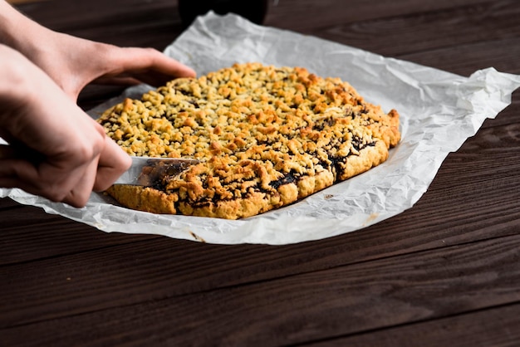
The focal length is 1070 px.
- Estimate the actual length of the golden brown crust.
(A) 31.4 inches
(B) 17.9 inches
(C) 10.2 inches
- (C)
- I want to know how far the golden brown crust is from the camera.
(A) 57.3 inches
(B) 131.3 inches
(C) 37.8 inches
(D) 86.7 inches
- (C)
